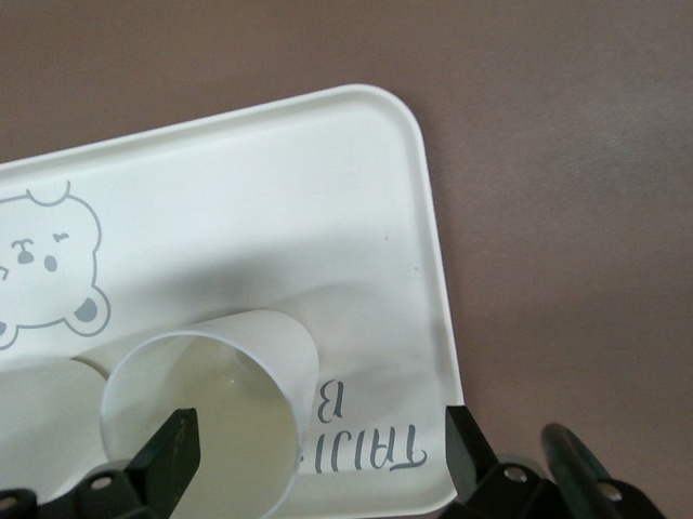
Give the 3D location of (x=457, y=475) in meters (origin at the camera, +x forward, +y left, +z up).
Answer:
(0.132, -0.034, -0.068)

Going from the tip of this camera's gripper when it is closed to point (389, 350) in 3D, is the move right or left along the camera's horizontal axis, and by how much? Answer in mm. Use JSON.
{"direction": "right", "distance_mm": 32}

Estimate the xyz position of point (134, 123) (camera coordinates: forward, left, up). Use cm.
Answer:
(23.0, 11.9, 7.6)

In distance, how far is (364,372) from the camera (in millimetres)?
226

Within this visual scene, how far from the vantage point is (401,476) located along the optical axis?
0.229 m

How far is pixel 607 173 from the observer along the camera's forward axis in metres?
0.203

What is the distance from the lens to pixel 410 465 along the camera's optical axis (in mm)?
228

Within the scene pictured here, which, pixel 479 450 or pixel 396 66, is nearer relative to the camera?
pixel 479 450

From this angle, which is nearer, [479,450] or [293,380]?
[479,450]

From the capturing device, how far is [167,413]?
186 mm

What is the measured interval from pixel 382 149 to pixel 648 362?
0.172 meters

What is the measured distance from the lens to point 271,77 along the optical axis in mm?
219

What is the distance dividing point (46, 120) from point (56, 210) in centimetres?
5.1

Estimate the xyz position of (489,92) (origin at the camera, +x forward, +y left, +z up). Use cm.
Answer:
(20.6, -7.0, 8.4)

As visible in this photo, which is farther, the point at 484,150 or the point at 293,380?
the point at 484,150

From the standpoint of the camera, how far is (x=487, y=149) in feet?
0.686

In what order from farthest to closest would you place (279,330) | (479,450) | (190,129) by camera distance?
(190,129)
(279,330)
(479,450)

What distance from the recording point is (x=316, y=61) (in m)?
0.215

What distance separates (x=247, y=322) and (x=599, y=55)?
20.9 centimetres

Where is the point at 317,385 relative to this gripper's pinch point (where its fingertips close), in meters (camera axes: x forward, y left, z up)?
(0.067, 0.006, -0.009)

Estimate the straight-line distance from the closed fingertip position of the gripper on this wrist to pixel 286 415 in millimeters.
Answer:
60

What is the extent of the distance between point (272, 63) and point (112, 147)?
3.81 inches

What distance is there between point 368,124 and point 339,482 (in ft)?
0.640

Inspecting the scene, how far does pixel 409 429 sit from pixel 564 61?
0.666 feet

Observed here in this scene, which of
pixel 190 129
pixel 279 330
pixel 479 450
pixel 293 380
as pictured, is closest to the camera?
pixel 479 450

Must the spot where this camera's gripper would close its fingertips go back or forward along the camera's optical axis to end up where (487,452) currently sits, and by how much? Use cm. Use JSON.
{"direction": "back", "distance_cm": 4.8}

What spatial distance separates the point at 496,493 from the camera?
9.7 centimetres
